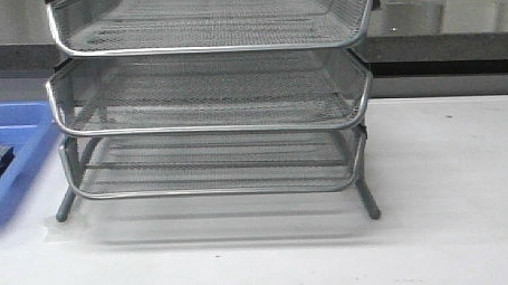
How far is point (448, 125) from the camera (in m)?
0.72
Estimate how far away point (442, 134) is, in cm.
69.7
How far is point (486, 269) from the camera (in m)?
0.42
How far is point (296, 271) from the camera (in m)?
0.43
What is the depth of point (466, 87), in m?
0.84
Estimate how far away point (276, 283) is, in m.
0.41
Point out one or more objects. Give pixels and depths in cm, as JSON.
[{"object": "grey stone counter", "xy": [431, 26], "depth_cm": 140.6}, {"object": "top silver mesh tray", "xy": [199, 1], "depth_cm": 71.5}, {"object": "bottom silver mesh tray", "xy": [86, 170], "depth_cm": 48.9}]
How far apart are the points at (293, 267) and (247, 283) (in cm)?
4.1
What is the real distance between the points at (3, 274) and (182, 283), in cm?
14.2
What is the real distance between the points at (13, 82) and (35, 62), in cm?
5.6
